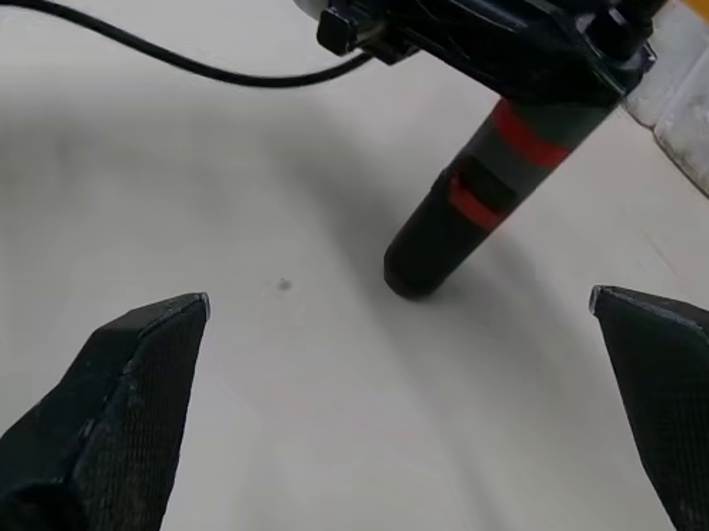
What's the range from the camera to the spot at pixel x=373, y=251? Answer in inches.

11.5 in, roughly.

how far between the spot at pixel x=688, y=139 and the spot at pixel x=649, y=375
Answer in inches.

Estimated: 14.1 in.

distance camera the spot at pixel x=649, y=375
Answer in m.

0.085 m.

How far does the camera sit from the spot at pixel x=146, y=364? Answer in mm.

73 mm from the camera.

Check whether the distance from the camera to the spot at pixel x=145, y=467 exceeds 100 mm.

No

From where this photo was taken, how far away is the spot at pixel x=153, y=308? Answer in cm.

The spot at pixel x=153, y=308 sits about 9.1 cm away.

